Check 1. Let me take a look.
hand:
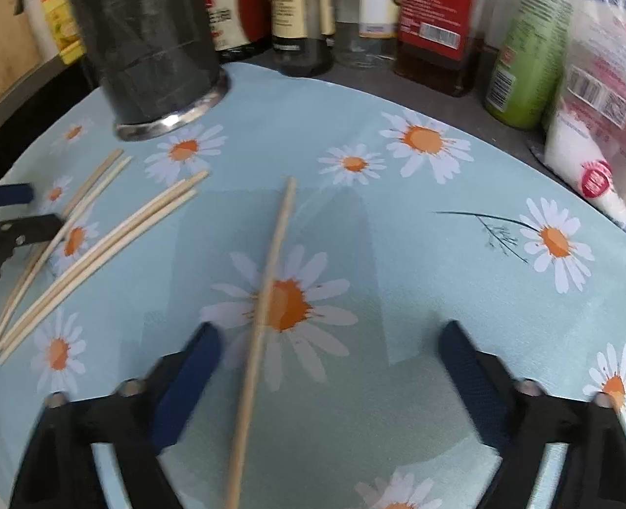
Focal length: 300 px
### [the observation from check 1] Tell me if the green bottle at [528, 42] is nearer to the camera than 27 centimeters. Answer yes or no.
Yes.

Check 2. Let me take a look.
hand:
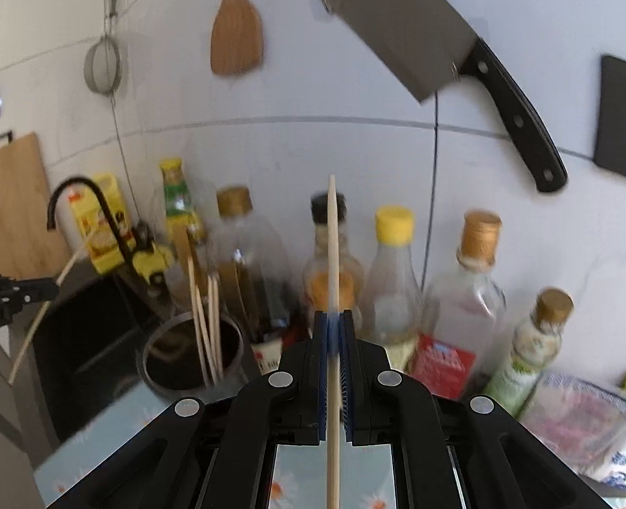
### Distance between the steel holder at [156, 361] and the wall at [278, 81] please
30.9 centimeters.

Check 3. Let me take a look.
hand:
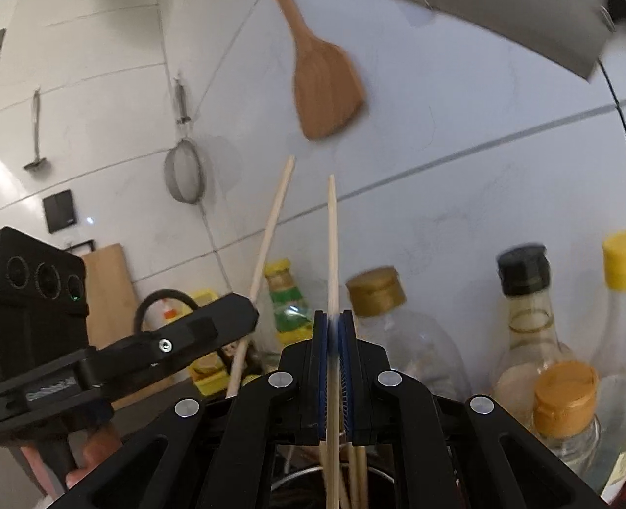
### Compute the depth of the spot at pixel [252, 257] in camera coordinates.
55.8 centimeters.

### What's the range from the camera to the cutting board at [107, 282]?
57.6 centimeters.

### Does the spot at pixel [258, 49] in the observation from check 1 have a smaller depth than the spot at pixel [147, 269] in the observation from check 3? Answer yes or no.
Yes.

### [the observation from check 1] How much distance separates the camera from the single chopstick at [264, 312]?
12.5 centimeters.

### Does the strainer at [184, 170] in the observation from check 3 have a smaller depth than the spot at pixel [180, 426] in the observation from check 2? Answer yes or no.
No.

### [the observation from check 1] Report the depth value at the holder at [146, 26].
13.1 centimeters.

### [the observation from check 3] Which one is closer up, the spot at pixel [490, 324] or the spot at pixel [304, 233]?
The spot at pixel [490, 324].

